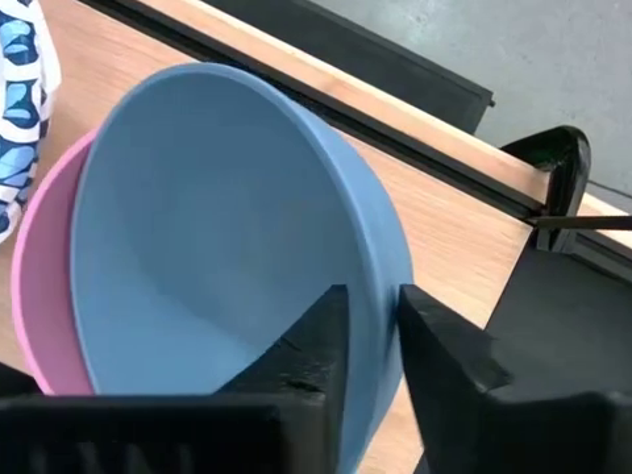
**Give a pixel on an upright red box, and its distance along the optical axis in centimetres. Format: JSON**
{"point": null, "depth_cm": null}

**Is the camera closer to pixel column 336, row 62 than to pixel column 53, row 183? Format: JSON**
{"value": false}

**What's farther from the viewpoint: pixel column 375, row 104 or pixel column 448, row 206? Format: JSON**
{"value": "pixel column 375, row 104"}

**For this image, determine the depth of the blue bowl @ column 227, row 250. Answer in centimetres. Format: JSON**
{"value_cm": 17.3}

